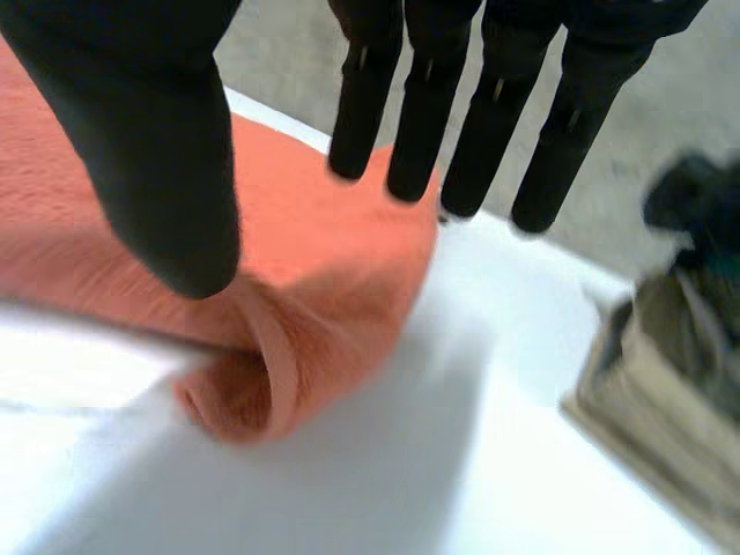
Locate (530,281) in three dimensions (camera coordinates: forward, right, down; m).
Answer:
(0.359, 0.130, 0.006)

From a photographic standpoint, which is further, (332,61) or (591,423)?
(332,61)

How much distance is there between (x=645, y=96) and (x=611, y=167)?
7.7cm

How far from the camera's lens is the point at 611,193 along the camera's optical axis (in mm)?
512

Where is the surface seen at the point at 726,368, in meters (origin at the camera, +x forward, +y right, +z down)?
(0.165, 0.132, 0.035)

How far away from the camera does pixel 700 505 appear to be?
0.551 feet

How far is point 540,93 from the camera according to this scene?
50.4cm

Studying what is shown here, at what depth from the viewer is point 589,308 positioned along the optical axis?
0.36m

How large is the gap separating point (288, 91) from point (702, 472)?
0.58m

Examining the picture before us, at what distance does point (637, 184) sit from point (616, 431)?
15.86 inches

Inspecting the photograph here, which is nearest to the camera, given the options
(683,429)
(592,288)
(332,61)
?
(683,429)

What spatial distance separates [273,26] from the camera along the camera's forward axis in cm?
58.1

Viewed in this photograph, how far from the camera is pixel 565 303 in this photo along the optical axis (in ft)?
1.12

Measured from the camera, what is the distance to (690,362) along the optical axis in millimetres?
196

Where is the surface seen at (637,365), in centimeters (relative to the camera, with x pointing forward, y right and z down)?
(17.9, 10.7, 3.6)

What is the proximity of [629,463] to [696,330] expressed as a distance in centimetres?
7.4

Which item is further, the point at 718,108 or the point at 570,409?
the point at 718,108

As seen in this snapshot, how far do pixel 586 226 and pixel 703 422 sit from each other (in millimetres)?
403

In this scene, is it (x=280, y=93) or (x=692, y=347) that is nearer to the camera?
(x=692, y=347)

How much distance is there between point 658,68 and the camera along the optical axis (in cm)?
46.3

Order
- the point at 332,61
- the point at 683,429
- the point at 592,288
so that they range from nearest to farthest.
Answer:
the point at 683,429
the point at 592,288
the point at 332,61

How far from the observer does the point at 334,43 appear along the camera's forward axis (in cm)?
56.3

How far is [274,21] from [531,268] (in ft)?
1.48
